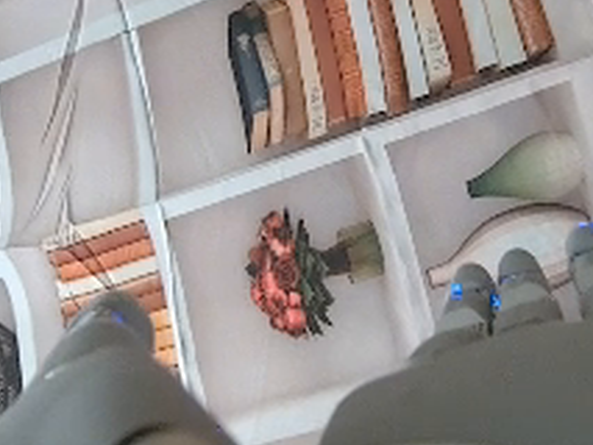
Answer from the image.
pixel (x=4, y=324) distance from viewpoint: 60.4 centimetres
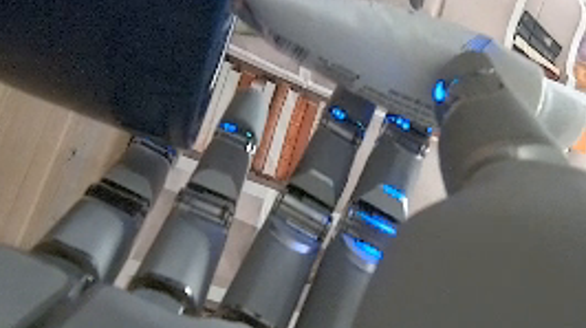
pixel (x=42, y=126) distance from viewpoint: 33.6 centimetres
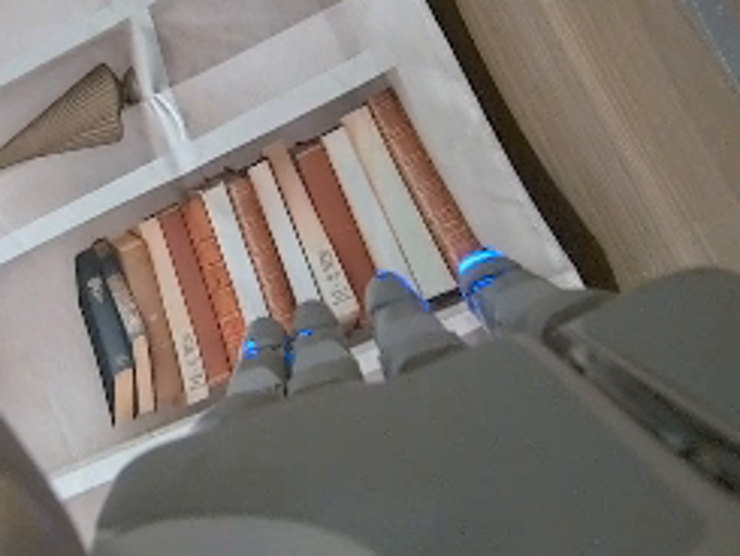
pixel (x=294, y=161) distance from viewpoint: 47.2 centimetres
